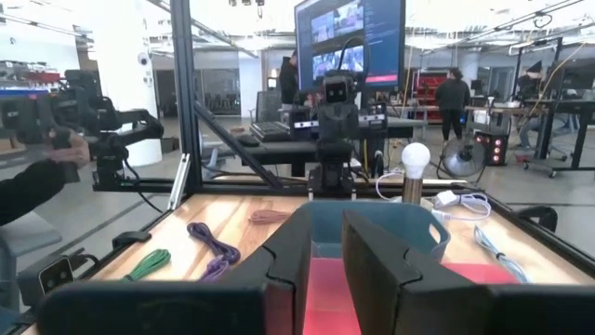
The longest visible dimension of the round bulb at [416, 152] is 7.6 centimetres.
